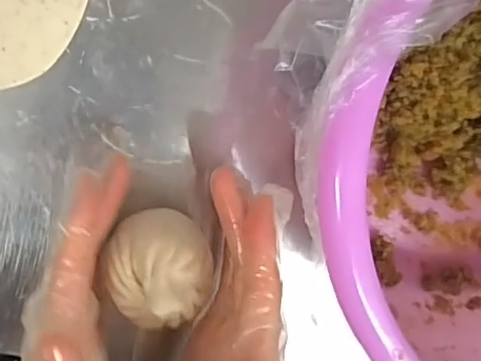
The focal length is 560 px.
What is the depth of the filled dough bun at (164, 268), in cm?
27.8
